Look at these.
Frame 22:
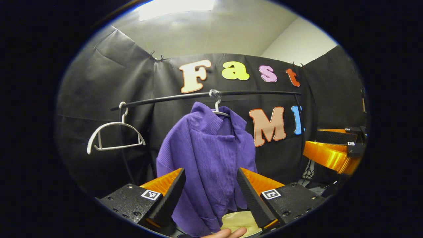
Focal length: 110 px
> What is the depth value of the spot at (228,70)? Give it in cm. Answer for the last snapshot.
approx. 73.6 centimeters
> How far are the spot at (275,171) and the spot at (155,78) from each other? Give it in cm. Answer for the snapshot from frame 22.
approx. 126.0 centimeters
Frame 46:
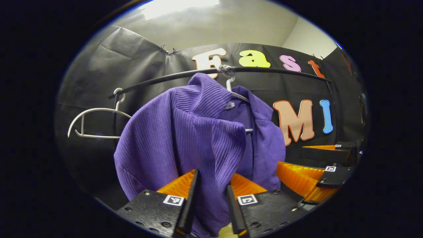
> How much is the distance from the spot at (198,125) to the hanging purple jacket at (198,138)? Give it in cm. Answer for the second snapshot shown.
approx. 1.6 centimeters
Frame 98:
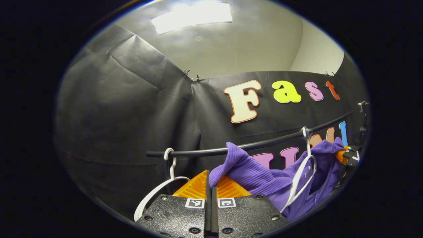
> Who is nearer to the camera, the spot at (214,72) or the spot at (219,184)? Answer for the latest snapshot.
the spot at (219,184)
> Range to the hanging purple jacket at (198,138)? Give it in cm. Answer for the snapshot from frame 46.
approx. 11.4 centimeters
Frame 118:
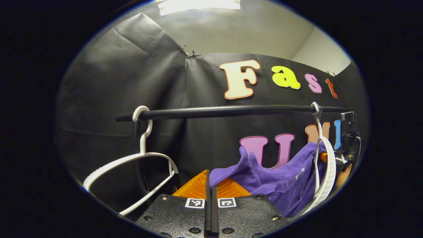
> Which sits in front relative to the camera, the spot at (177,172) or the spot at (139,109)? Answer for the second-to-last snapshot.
the spot at (139,109)
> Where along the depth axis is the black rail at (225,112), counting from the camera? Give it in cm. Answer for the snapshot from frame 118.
approx. 13.9 centimeters
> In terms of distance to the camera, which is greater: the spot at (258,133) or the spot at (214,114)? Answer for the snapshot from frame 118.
the spot at (258,133)
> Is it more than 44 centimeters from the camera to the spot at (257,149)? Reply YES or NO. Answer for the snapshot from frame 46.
NO
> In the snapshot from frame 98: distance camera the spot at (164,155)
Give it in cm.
approx. 20.1 centimeters
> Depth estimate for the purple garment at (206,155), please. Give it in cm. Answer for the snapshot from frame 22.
approx. 21.1 centimeters
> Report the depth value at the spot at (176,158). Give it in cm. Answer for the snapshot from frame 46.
approx. 11.7 centimeters
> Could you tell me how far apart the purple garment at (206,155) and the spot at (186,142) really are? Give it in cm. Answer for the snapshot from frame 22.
approx. 5.1 centimeters
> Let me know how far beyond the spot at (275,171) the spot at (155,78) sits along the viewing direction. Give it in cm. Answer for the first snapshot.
approx. 10.6 centimeters
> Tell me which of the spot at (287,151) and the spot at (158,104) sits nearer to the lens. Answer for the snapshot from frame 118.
the spot at (158,104)
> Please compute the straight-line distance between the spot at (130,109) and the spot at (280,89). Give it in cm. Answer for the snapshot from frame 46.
approx. 80.9 centimeters
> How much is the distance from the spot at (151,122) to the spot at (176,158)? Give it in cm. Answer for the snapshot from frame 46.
approx. 5.7 centimeters
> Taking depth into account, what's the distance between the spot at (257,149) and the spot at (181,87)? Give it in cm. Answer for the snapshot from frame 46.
approx. 21.0 centimeters
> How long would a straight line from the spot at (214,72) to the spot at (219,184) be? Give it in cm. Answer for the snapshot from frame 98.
approx. 205.5 centimeters
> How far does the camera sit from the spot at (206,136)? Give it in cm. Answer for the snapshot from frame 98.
approx. 58.8 centimeters
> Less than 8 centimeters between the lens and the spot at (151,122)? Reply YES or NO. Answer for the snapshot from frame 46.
NO
